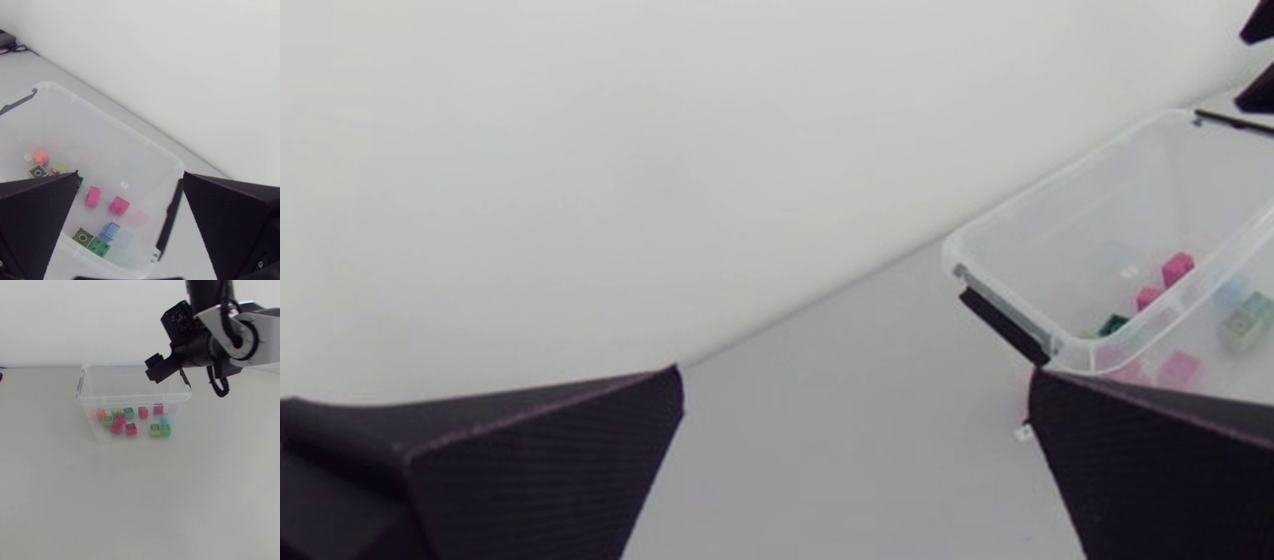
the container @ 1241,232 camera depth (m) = 0.245
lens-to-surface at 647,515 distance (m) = 0.571
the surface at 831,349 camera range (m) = 0.669
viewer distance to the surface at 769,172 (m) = 0.698
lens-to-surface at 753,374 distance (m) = 0.701
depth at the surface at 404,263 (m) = 0.672
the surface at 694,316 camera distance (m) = 0.769
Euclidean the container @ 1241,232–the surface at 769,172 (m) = 0.550
